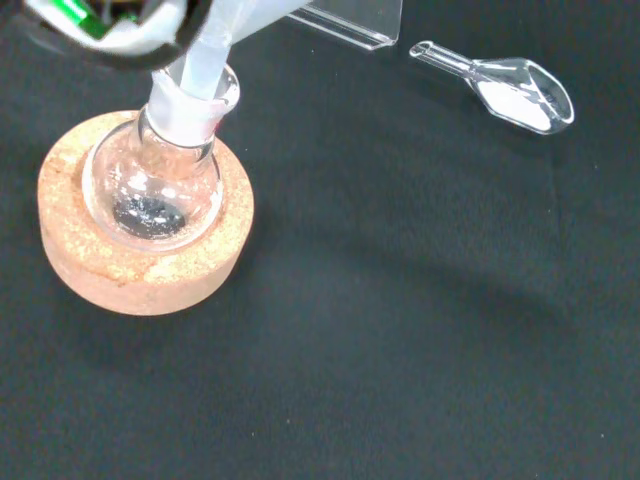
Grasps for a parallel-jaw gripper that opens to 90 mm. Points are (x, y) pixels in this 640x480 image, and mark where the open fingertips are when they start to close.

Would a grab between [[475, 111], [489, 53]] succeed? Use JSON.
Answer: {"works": true}

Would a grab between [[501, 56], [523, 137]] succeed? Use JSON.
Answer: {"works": true}

